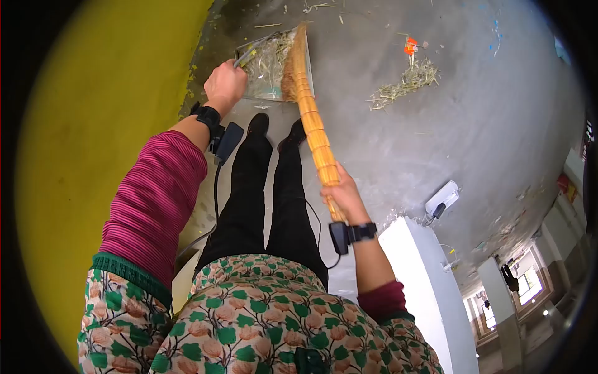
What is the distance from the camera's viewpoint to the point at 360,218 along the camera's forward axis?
37.0 centimetres

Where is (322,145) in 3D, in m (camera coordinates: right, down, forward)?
(0.037, -0.108, 0.444)

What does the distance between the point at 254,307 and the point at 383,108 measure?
95.5cm

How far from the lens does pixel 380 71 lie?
709mm

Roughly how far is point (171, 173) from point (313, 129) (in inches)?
14.19

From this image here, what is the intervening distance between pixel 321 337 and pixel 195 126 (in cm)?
29.1

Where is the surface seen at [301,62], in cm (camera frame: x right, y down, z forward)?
(-1.6, -39.1, 49.3)

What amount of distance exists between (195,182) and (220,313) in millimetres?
147

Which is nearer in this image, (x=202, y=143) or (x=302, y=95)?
(x=202, y=143)

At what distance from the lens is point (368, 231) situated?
34.9cm

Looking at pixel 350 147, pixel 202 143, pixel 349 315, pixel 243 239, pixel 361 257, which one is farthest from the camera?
pixel 350 147

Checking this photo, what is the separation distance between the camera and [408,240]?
3.625 ft

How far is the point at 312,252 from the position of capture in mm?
547

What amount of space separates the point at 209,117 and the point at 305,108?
0.964ft

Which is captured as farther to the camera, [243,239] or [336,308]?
[243,239]

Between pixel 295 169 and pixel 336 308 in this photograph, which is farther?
pixel 295 169

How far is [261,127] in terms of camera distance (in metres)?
0.831

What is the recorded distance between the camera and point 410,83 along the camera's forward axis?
2.390 ft

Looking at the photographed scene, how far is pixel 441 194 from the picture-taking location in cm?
118.1

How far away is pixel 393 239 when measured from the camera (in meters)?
1.235

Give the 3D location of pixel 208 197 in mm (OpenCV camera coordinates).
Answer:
(-646, 48, 1153)

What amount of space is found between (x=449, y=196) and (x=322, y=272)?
1308mm

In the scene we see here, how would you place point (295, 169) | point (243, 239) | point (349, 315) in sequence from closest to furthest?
point (349, 315) < point (243, 239) < point (295, 169)
